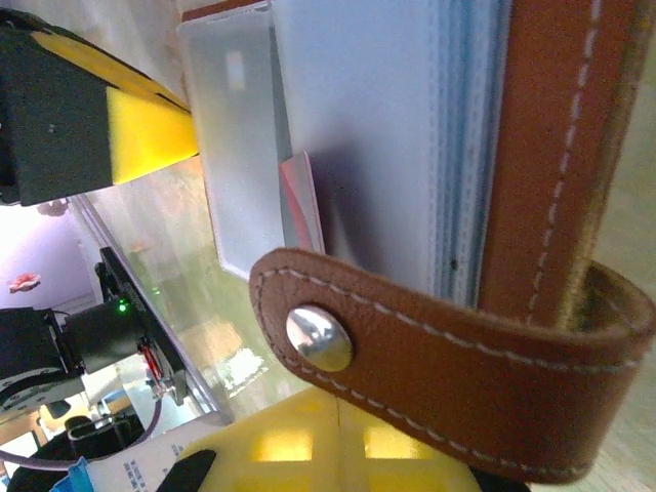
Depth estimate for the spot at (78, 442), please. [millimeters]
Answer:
Around 2451 millimeters.
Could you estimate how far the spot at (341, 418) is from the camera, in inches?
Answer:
About 2.9 inches from the camera.
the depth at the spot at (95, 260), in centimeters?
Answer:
Somewhere near 58.7 centimeters.
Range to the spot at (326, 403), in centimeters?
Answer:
Close to 7.9 centimeters.
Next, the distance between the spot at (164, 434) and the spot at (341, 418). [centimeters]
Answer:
Around 26.6 centimeters, point to point.
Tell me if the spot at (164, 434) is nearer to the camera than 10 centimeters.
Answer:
no
